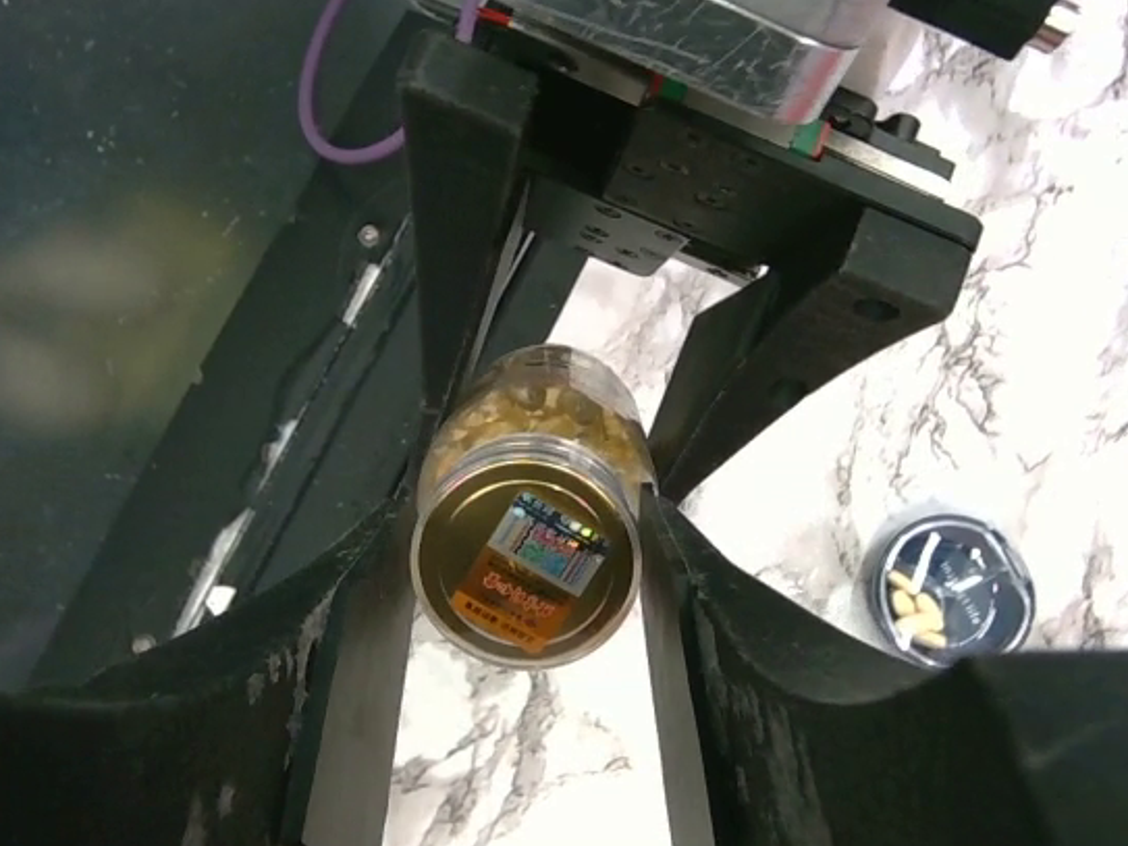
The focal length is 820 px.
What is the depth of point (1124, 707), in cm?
3.2
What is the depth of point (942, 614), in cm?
38.4
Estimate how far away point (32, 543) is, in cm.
41.7
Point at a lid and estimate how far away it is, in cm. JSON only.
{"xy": [950, 583], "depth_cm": 38.5}
